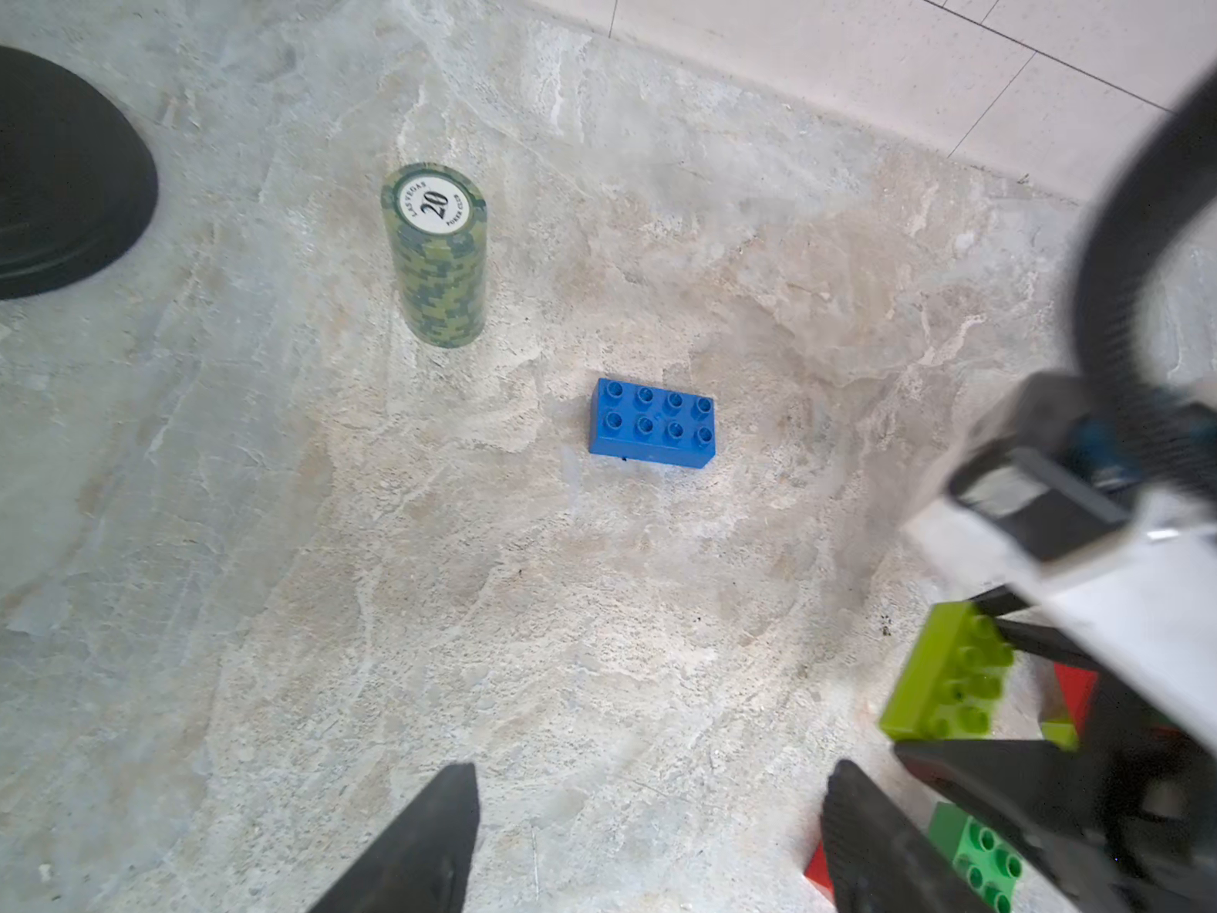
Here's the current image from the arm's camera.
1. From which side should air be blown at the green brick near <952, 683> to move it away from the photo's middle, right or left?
left
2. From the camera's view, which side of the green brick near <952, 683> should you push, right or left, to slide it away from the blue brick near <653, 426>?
left
